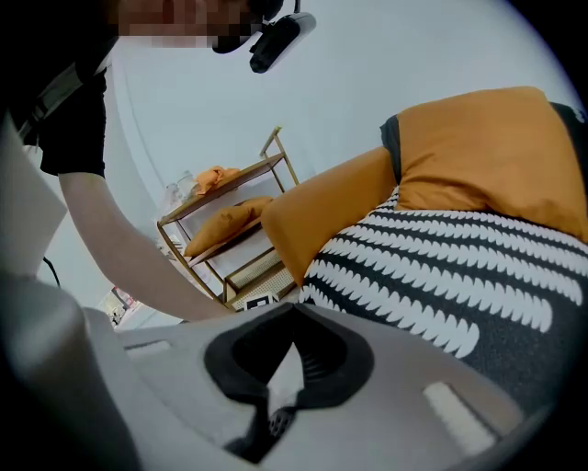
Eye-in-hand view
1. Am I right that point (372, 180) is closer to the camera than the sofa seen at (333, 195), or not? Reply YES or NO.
NO
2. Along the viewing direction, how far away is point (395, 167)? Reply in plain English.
About 0.448 m.
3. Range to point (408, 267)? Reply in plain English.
I'd estimate 0.189 m.
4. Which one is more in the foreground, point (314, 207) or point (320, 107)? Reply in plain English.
Point (314, 207) is the nearer one.
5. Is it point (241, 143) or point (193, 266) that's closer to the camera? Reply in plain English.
Point (193, 266) is in front.
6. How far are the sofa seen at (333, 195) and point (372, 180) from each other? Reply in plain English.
approx 0.192 m
